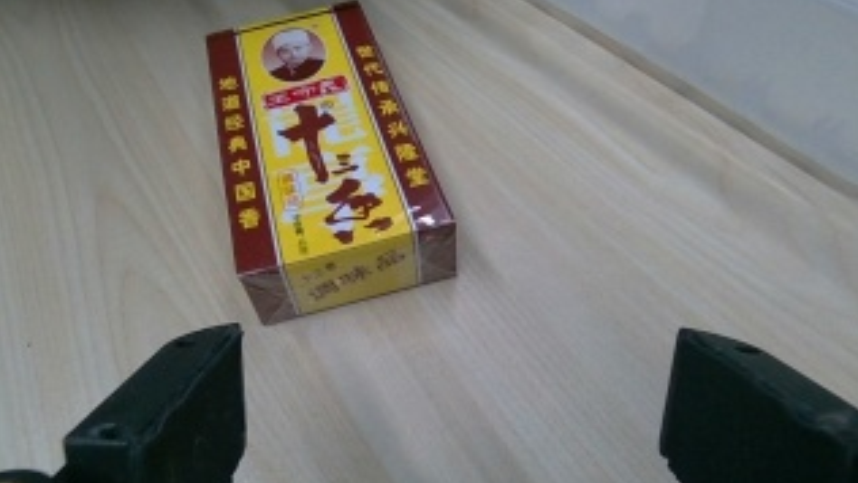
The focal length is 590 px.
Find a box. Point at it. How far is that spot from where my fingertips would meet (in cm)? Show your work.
Where the fingertips would meet: at (442, 349), depth ≈ 11.2 cm
Box: at (343, 226), depth ≈ 15.7 cm
Ahead = object depth − fingertip depth = 15.7 − 11.2 = 4.5 cm
Right of the fingertips ≈ -2.3 cm
Down from the fingertips ≈ -3.0 cm
Total distance = √(ahead² + right² + down²) = √(4.5² + (-2.3)² + (-3.0)²) = 5.9 cm
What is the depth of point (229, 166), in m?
0.174
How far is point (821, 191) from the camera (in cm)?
18.0
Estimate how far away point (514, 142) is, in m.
0.204
